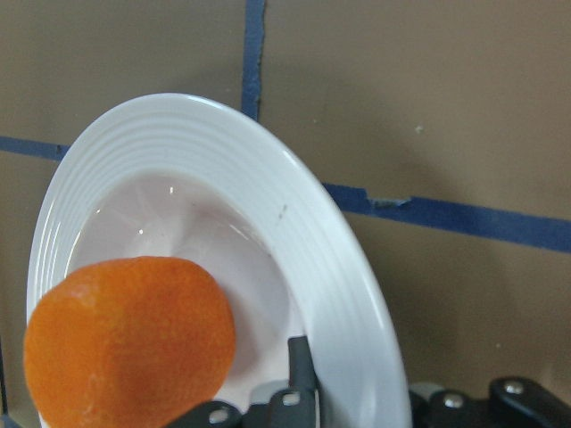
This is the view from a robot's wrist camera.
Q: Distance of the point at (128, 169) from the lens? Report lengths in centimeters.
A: 17.1 cm
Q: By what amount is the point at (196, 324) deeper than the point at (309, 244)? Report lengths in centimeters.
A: 4.1 cm
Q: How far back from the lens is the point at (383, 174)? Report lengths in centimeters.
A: 15.3 cm
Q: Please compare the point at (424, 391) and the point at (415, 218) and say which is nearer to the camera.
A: the point at (424, 391)
